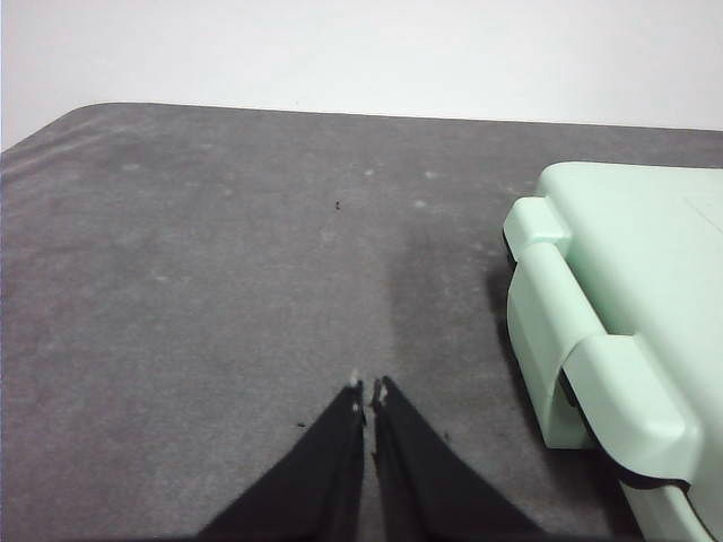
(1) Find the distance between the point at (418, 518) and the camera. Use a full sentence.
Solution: The scene depth at the point at (418, 518) is 7.1 centimeters.
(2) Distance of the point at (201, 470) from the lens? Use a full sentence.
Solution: The distance from the camera to the point at (201, 470) is 23.0 centimeters.
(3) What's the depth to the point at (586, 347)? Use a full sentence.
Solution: The range from the camera to the point at (586, 347) is 20.0 centimeters.
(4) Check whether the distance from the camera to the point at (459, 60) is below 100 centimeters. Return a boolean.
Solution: true
